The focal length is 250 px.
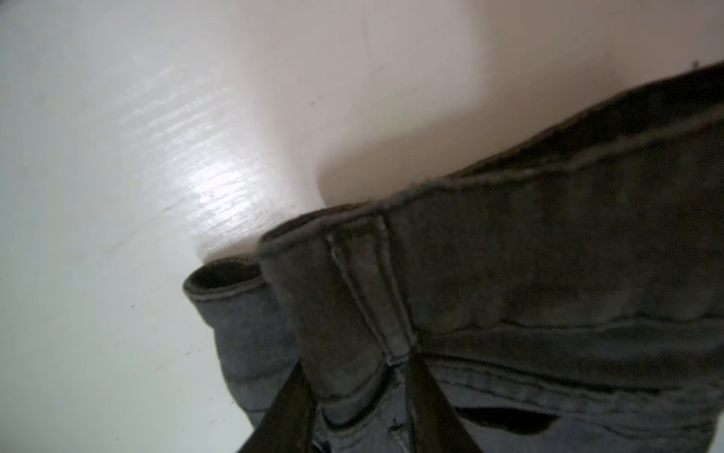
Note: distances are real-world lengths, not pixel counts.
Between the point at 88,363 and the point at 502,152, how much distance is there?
0.626ft

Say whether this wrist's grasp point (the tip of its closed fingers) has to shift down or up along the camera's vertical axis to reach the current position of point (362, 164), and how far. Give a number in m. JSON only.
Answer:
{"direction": "up", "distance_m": 0.070}

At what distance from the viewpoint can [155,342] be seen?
0.112 m

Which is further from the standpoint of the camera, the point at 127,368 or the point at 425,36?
the point at 127,368

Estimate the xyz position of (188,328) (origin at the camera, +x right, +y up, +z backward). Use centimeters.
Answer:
(-7.5, -4.2, -10.9)

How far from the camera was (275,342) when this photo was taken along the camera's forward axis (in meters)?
0.087

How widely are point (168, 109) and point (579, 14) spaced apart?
0.120m

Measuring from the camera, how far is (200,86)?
72 millimetres

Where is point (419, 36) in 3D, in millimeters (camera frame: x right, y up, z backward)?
(16, 49, -70)

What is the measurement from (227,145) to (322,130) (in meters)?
0.030

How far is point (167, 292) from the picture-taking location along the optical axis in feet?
0.331

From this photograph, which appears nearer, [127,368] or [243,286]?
[243,286]

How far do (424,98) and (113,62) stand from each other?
87 millimetres

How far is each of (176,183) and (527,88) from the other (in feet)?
0.378

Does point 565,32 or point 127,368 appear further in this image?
point 127,368

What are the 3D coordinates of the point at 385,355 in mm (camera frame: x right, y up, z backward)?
(8, -40, -84)

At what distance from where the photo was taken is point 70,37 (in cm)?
6.6

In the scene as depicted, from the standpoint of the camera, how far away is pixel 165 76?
70 millimetres

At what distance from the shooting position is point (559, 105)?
8.1 centimetres

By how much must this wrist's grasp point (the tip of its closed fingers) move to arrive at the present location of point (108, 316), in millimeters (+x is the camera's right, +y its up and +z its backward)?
(-103, 16, -10)

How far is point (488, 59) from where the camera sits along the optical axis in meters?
0.074

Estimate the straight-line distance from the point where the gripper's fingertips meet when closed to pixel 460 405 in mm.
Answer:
43

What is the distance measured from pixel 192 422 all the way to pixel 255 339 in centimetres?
9.9

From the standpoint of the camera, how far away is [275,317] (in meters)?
0.084

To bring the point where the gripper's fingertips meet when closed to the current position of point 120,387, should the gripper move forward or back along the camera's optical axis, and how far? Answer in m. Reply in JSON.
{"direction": "forward", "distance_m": 0.028}
